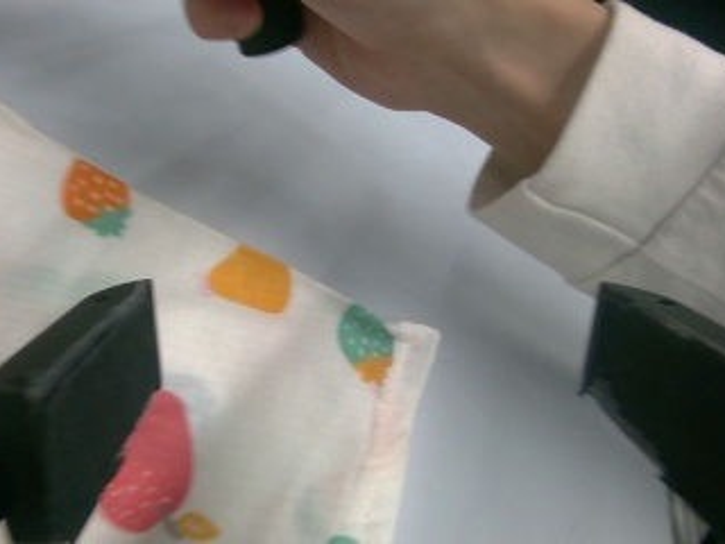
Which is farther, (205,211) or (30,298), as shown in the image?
(205,211)

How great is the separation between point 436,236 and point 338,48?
116mm

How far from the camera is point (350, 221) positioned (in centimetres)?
23.2

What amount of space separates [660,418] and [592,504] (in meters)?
0.149

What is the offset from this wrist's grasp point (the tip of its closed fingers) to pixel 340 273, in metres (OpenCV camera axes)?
(-0.011, -0.007, 0.095)

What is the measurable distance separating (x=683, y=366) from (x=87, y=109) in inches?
8.40

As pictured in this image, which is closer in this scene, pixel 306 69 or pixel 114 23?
pixel 114 23

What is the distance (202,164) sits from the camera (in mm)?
206

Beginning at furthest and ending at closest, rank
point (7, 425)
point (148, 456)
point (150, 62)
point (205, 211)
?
point (150, 62) > point (205, 211) > point (148, 456) > point (7, 425)

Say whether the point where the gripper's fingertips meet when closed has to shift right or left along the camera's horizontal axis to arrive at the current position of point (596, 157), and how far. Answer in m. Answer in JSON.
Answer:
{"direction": "right", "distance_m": 0.072}

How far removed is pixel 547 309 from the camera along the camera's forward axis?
0.885ft

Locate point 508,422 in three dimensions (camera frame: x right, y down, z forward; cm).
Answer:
(6.0, 6.2, 20.6)

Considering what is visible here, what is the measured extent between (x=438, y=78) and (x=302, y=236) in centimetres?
8.4

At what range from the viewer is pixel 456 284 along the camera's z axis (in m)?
0.243

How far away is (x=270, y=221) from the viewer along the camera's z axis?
0.206 meters

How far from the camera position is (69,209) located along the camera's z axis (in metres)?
0.160

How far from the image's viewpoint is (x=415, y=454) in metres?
0.174

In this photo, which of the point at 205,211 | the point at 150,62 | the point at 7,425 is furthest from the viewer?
the point at 150,62

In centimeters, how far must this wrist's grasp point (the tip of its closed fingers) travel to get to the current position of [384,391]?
7.6

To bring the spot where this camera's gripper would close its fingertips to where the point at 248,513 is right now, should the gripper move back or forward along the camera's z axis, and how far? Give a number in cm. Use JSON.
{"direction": "forward", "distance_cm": 2.0}

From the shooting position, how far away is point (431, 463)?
0.175 metres

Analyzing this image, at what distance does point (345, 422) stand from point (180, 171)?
0.392 ft

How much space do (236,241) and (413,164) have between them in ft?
0.455

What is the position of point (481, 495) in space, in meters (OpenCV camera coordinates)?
(0.042, 0.080, 0.179)

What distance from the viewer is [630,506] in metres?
0.213

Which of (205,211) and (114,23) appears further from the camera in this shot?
(114,23)

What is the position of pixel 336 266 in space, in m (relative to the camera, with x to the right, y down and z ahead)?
(-0.011, -0.002, 0.209)
